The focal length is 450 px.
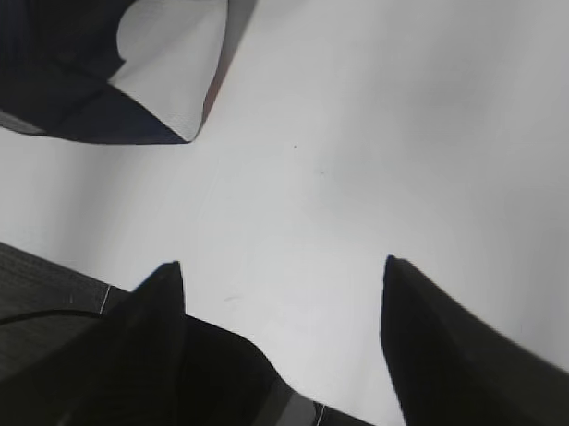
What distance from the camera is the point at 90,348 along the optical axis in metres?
0.080

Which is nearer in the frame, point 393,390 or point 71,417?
point 71,417

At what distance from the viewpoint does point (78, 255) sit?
1.236 feet

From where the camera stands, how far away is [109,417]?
0.074 m

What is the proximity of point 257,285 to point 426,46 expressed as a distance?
222 mm

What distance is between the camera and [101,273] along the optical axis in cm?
37.5

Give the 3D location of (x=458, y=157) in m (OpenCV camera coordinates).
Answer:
(0.127, -0.041, 0.330)

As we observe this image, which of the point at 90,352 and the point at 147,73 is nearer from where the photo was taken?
the point at 90,352

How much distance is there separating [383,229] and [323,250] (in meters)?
0.048

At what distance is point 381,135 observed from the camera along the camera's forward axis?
13.41 inches

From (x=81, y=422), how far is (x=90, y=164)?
1.157 feet

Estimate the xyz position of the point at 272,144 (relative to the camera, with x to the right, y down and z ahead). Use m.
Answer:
(-0.010, -0.054, 0.356)

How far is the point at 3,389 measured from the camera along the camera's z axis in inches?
2.66

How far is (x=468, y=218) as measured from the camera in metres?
0.328

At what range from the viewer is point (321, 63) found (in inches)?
13.78

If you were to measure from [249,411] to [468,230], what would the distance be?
21.3cm

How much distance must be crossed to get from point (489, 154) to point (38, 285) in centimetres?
112.3

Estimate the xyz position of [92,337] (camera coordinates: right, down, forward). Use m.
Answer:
(-0.034, 0.022, 0.083)

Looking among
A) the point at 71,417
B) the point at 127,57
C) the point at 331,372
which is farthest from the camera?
the point at 331,372

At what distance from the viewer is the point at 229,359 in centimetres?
35.8

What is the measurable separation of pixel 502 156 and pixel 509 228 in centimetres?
5.1

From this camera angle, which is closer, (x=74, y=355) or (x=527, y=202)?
(x=74, y=355)

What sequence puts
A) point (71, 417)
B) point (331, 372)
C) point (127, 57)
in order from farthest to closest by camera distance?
1. point (331, 372)
2. point (127, 57)
3. point (71, 417)
